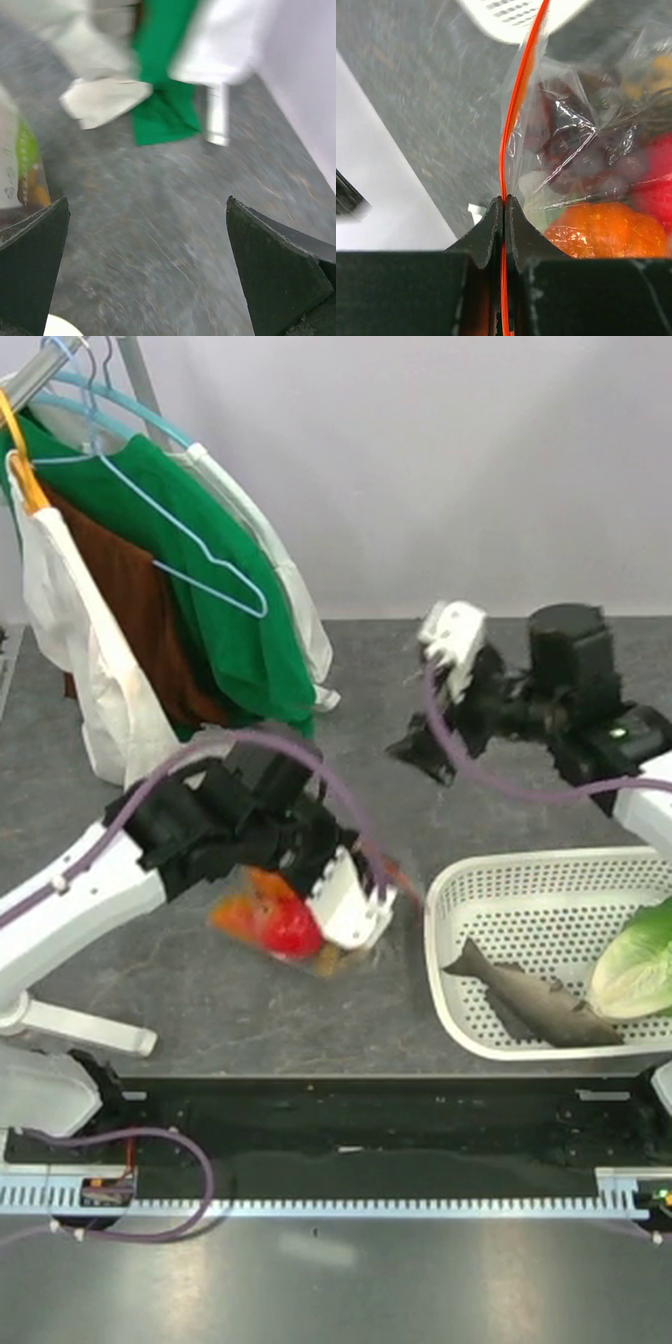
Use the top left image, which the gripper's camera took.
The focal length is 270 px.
Can you see whether the clothes at (163,78) or the spot at (235,273) is farther from the camera? The spot at (235,273)
Can you see whether the spot at (164,177) or the spot at (293,109) is farther from the camera? The spot at (293,109)
Can you see whether the spot at (245,247) or the spot at (61,14) is farther from the camera? The spot at (61,14)
Can you see whether the spot at (178,96) or the spot at (290,324) is farther from the camera? The spot at (178,96)
